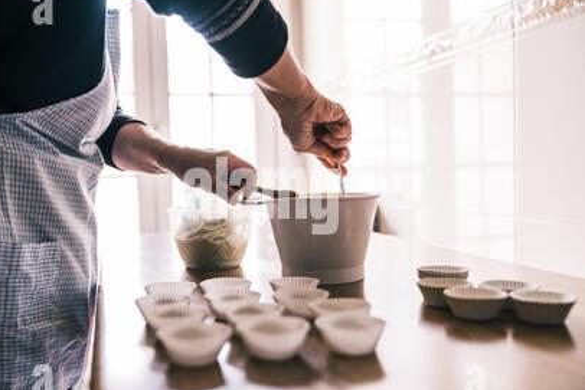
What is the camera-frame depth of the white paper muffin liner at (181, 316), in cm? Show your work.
Opposite edges: (146, 323), (207, 312)
Actual size across the line of sight ≈ 6.2 cm
Size in pixels = √((207 − 146)² + (323 − 312)²) = 62 px
Focal length ≈ 580 px
Depth = focal length × actual size ÷ size in pixels = 580 × 6.2 ÷ 62 = 58.0 cm
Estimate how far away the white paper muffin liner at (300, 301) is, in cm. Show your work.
Opposite edges: (272, 296), (329, 296)
Actual size across the line of sight ≈ 6.3 cm
Size in pixels = 329 − 272 = 57 px
Depth = focal length × actual size ÷ size in pixels = 580 × 6.3 ÷ 57 = 64.1 cm
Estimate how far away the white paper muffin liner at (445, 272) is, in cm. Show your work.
Opposite edges: (416, 271), (469, 271)
Actual size across the line of sight ≈ 6.8 cm
Size in pixels = 469 − 416 = 53 px
Depth = focal length × actual size ÷ size in pixels = 580 × 6.8 ÷ 53 = 74.4 cm
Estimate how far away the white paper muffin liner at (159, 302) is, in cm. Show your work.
Opposite edges: (141, 314), (187, 296)
Actual size across the line of sight ≈ 5.4 cm
Size in pixels = √((187 − 141)² + (314 − 296)²) = 49 px
Depth = focal length × actual size ÷ size in pixels = 580 × 5.4 ÷ 49 = 63.9 cm
